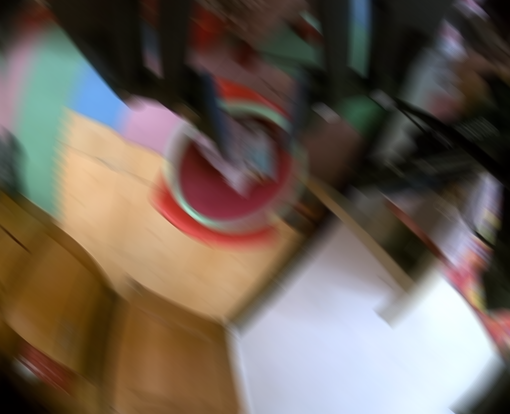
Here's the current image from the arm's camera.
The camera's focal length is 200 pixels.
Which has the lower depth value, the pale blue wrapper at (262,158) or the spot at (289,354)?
The pale blue wrapper at (262,158).

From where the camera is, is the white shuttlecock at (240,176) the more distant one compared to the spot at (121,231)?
No.

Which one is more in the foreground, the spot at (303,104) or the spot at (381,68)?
The spot at (381,68).

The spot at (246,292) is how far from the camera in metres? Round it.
Around 1.28 m.

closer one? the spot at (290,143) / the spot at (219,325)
The spot at (290,143).

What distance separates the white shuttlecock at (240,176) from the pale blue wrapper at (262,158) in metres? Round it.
Around 0.07 m.

